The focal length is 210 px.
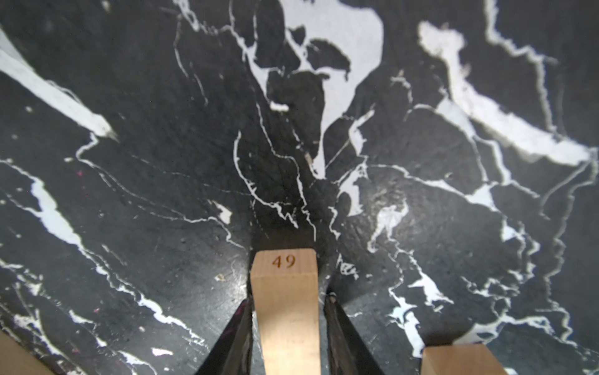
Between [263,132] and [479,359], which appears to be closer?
[263,132]

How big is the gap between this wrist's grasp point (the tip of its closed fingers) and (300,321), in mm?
15

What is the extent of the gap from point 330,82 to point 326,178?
1.19 inches

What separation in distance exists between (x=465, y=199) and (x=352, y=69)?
0.06m

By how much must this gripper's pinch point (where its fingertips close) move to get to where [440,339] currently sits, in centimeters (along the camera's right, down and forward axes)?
(7.2, 1.7, 0.7)

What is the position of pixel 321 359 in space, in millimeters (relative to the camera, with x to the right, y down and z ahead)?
(16, 82, 108)

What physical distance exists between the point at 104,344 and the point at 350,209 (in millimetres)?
143

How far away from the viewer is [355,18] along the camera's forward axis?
0.204 feet

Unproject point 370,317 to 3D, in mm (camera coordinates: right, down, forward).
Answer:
(38, 56, 99)

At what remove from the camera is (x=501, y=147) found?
72 mm

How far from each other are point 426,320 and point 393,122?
0.09 m

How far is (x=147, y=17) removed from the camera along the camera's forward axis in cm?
6.4

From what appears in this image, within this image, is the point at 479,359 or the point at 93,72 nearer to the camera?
the point at 93,72

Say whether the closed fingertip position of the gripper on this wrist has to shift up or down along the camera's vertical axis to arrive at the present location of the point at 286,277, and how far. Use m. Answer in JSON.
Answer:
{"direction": "up", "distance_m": 0.021}

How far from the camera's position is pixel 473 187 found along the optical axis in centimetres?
7.7

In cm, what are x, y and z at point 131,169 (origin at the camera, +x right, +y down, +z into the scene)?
(-6.0, -0.7, 7.9)

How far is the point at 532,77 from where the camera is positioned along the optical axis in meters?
0.07

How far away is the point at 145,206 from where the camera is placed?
84 mm

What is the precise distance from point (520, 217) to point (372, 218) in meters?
0.06

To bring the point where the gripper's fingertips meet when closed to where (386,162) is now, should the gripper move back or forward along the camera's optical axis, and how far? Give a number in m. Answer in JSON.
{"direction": "back", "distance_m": 0.020}

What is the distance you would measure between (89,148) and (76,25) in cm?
3.7

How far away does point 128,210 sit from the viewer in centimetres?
8.5

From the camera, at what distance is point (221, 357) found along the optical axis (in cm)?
6.3

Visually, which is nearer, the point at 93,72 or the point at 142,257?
the point at 93,72

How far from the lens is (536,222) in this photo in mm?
81
